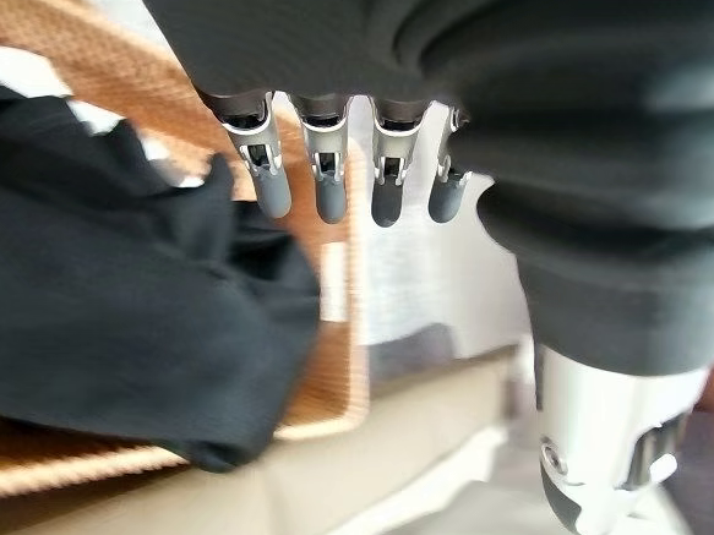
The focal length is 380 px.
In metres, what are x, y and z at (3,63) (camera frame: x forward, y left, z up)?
(0.272, 0.248, 0.143)

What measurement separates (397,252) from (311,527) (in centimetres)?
58.2

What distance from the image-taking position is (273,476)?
0.291 m

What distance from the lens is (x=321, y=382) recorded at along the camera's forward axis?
1.183 ft

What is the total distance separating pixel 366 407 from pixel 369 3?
0.380 meters

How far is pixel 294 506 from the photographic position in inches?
11.40

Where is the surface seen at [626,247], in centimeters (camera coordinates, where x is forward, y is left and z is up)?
(6.2, -4.3, 0.3)

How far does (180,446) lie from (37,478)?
0.068 m

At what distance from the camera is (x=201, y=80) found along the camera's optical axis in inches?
3.31

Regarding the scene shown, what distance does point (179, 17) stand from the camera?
0.068 meters

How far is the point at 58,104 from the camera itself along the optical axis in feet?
0.808

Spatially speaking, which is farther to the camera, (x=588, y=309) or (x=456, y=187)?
(x=456, y=187)

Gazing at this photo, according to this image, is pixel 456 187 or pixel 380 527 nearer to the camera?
pixel 456 187

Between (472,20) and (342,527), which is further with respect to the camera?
(342,527)

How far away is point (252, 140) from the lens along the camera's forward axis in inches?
4.73

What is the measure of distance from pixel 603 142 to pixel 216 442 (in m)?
0.241

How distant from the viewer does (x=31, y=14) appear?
257 millimetres

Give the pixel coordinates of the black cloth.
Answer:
[97, 338]
